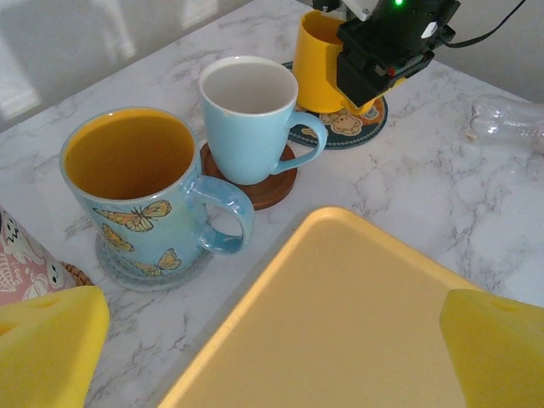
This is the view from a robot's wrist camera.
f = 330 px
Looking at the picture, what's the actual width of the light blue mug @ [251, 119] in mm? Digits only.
84
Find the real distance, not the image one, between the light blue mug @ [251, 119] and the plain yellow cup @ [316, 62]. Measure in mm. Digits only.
153
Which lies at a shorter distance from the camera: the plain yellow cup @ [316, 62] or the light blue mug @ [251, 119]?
light blue mug
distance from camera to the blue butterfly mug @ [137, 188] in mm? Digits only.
285
